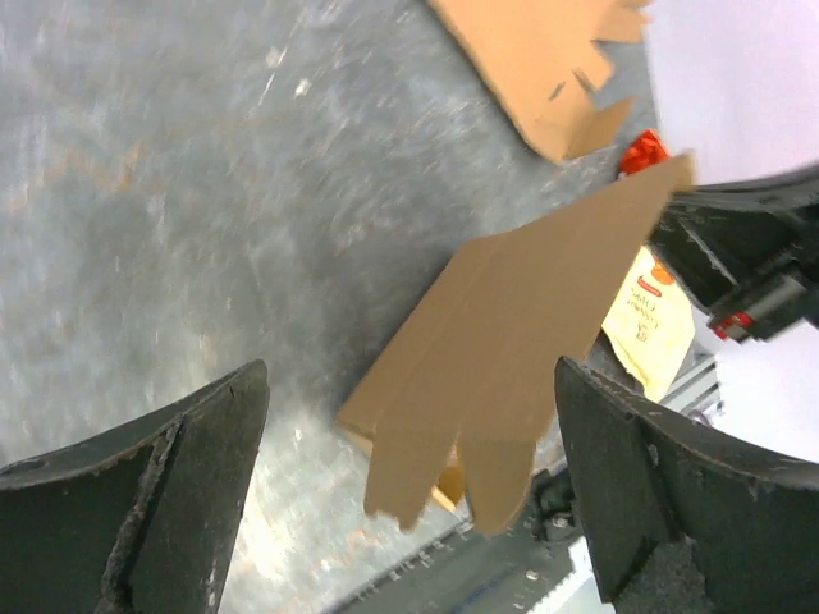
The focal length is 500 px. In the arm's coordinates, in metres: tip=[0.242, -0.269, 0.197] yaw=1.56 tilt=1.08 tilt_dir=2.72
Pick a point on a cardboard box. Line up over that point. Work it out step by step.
Cardboard box: pixel (453, 408)
Going straight down, the gripper lands at: (222, 361)
Offset right in the image ≈ 0.077 m
Offset up in the image ≈ -0.023 m
Image right, in the arm's axes = (cos(yaw), sin(yaw)) = (cos(1.56), sin(1.56)) = (0.011, 1.000)
Image up, in the arm's axes = (-sin(yaw), cos(yaw)) = (-1.000, 0.011)
Move = offset right * image right + offset up * image up = 0.077 * (0.011, 1.000) + (-0.023) * (-1.000, 0.011) = (0.024, 0.077) m
Target = tip + move = (0.242, -0.269) + (0.024, 0.077) = (0.266, -0.192) m
Distance to move = sqrt(0.024^2 + 0.077^2) = 0.081 m
Lined up to begin with (within 0.02 m)? 0.081 >= 0.02, so no
